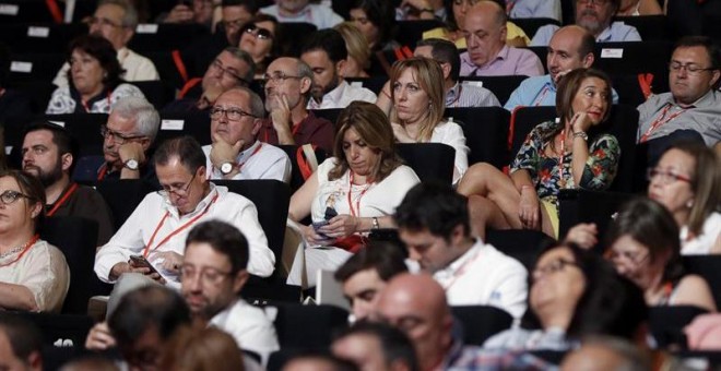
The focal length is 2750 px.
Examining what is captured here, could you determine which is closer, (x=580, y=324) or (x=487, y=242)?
(x=580, y=324)

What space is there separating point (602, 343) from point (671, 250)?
5.01 feet

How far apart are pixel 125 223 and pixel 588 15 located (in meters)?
3.59

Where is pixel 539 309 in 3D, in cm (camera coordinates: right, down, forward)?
(48, 33, 741)

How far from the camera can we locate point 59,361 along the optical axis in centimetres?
820

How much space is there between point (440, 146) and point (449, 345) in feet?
11.3

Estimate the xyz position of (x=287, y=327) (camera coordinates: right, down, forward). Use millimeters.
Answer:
(-220, 432, 8345)

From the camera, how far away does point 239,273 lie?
27.4 ft

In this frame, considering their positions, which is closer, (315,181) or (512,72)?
(315,181)

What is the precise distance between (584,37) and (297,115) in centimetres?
132

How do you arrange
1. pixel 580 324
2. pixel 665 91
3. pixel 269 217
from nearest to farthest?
pixel 580 324 < pixel 269 217 < pixel 665 91

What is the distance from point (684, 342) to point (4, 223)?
3.52m

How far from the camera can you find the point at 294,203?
11.0 metres

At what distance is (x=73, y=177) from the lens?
40.1 ft

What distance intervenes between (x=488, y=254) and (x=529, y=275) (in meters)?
0.25

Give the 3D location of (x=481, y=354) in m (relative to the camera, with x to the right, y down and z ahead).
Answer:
(0.31, 0.43, 7.02)

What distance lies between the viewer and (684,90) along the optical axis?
37.1 ft

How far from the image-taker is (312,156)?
11417mm

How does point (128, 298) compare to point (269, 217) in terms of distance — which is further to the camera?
point (269, 217)

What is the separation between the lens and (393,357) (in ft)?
22.0

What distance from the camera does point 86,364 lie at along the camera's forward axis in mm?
6766

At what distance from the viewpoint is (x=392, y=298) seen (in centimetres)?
720

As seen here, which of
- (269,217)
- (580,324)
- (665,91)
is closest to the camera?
(580,324)
